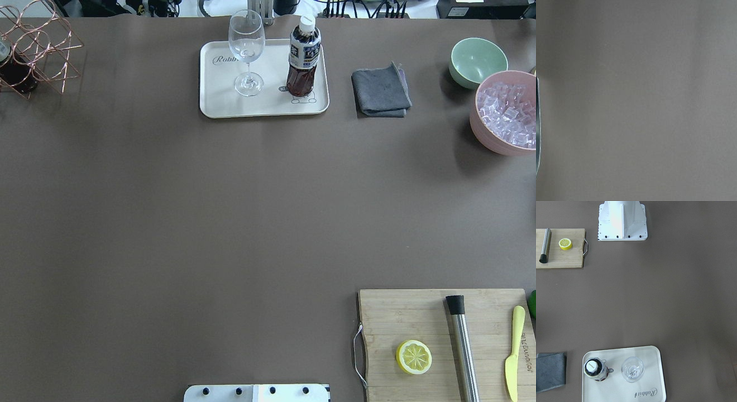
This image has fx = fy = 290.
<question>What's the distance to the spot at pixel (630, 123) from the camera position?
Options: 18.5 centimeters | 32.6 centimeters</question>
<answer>32.6 centimeters</answer>
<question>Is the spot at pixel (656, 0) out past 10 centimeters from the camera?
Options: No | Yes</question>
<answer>Yes</answer>
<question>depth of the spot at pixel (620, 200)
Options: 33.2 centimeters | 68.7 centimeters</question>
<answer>33.2 centimeters</answer>
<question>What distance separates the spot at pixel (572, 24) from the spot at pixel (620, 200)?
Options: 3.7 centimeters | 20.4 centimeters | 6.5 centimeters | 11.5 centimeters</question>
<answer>20.4 centimeters</answer>
